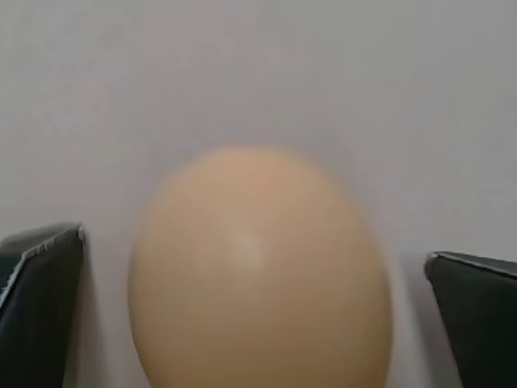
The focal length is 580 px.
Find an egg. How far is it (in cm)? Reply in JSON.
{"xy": [262, 321], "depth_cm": 7.5}
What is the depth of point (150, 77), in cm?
11.8
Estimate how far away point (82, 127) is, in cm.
11.1
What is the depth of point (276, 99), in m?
0.12
